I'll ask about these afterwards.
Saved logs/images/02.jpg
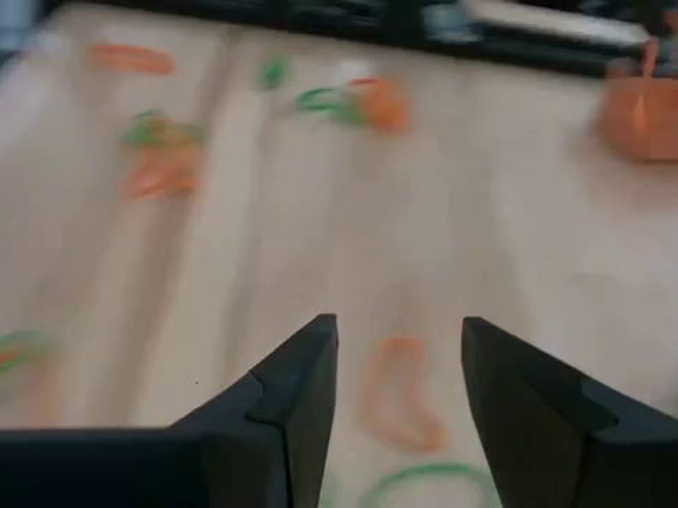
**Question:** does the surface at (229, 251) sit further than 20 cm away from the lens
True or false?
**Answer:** true

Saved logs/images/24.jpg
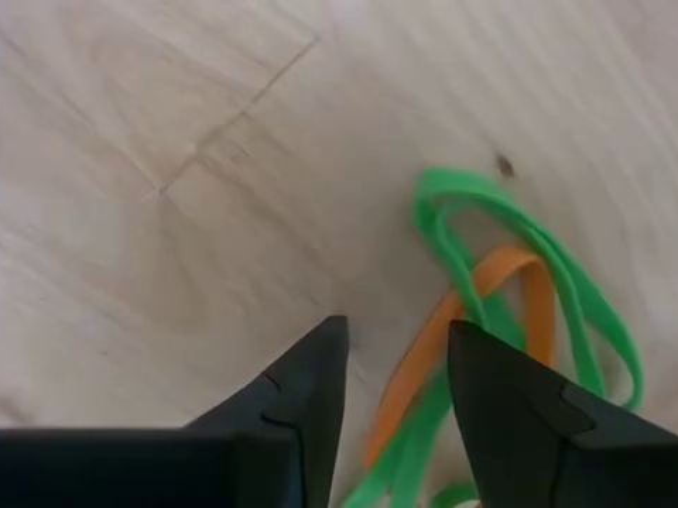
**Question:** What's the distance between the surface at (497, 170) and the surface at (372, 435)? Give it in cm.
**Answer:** 6.9

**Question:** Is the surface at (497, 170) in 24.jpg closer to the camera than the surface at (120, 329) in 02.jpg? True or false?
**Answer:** true

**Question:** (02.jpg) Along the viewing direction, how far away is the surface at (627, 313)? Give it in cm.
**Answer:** 31.9

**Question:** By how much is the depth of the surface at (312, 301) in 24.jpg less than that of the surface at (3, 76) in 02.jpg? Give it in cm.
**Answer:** 29.1

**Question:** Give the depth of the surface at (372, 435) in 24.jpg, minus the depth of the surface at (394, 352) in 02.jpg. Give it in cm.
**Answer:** -16.7

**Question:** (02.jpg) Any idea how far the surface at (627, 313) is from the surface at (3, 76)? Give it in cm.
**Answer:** 53.2

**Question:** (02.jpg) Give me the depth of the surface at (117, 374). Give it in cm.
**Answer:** 24.9

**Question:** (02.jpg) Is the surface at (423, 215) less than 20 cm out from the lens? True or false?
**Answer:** false

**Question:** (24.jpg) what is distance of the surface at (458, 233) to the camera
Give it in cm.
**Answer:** 9.9

